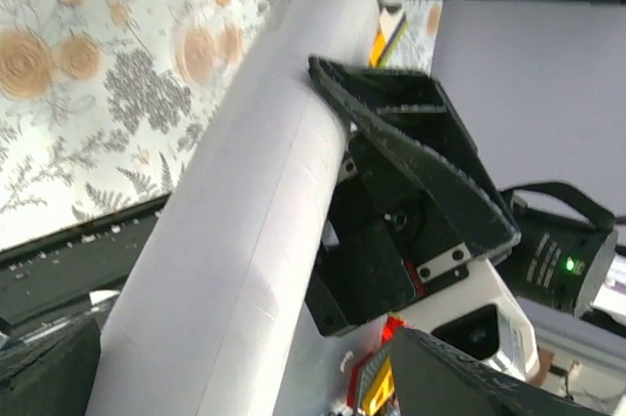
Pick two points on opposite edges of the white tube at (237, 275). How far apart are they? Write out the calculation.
Actual size ≈ 5.6 cm
Endpoints: (144, 250), (304, 294)
Apparent size = √((304 - 144)² + (294 - 250)²) = 166 px
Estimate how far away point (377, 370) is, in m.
0.929
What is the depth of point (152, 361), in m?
0.137
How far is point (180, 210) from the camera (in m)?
0.171
